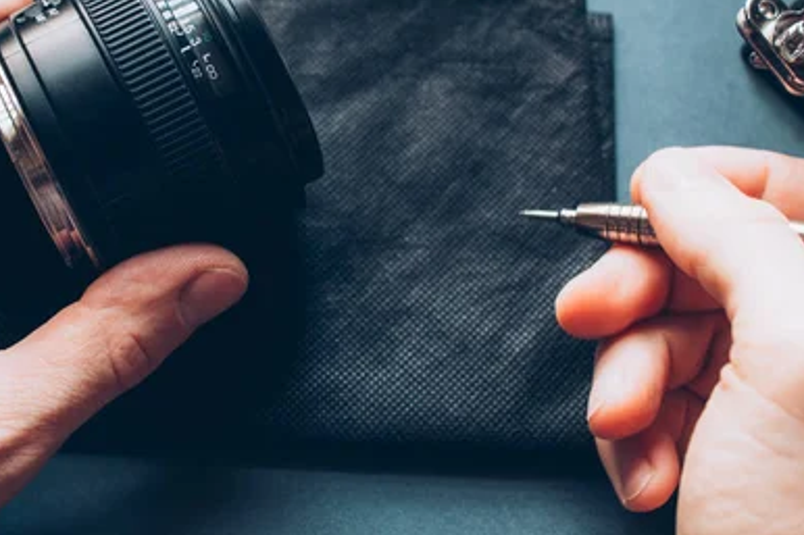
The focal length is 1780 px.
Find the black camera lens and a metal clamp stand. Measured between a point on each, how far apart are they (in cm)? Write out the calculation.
Black camera lens: at (148, 109), depth ≈ 49.0 cm
Metal clamp stand: at (769, 11), depth ≈ 48.7 cm
Offset across the image ≈ 17.2 cm
Depth offset = 49.0 − 48.7 = 0.3 cm
Distance = √(offset across the image² + depth offset²) = √(17.2² + 0.3²) = 17.2 cm
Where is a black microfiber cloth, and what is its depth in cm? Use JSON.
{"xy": [369, 234], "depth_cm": 55.7}
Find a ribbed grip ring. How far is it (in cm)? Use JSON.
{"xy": [146, 71], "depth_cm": 49.2}
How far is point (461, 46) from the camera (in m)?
0.583
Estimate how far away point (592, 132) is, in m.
0.572
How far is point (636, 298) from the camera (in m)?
0.512
